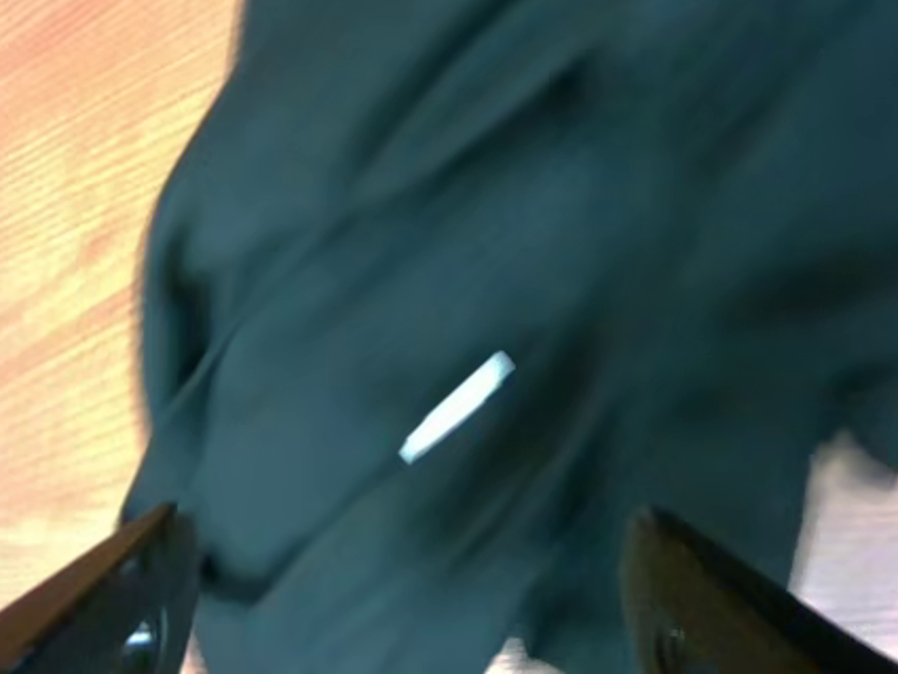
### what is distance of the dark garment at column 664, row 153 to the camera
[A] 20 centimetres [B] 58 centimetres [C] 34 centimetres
A

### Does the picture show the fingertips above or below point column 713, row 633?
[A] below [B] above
B

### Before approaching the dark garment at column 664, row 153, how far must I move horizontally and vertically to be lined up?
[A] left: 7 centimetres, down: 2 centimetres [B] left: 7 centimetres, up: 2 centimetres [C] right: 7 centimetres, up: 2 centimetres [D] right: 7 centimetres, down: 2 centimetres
C

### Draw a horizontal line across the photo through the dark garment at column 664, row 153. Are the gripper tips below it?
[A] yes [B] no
A

